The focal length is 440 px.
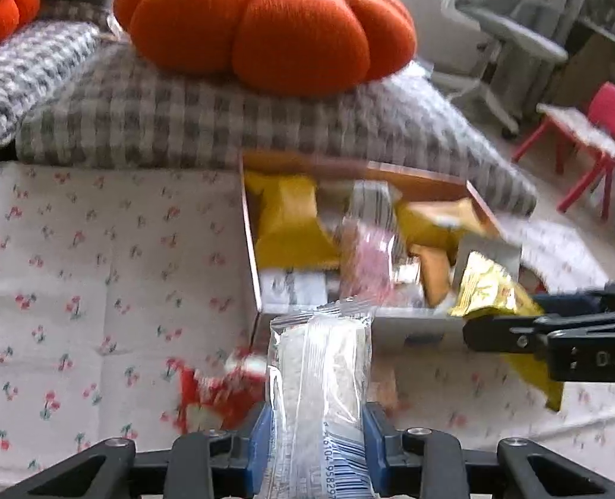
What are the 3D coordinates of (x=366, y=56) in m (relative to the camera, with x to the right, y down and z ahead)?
(0.060, -0.204, 0.429)

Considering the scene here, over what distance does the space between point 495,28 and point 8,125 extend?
176.7 centimetres

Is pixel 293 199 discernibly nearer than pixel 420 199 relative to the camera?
Yes

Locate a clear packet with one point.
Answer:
(319, 400)

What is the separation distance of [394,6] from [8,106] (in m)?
0.489

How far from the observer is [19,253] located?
315 mm

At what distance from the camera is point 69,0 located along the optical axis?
0.636 m

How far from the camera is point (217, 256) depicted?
0.358m

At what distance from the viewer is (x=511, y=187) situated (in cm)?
54.4

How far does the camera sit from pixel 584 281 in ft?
1.577

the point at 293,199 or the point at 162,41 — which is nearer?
the point at 293,199

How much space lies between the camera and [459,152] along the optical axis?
0.516 metres

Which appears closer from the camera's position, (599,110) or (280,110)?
(280,110)

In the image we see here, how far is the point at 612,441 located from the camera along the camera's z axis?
0.299 metres

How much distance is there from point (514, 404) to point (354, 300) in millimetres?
158

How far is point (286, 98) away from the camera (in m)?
0.464

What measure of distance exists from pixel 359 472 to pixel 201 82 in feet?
1.391

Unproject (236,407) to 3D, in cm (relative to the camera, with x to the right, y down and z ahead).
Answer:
(-4.0, 8.8, 23.6)
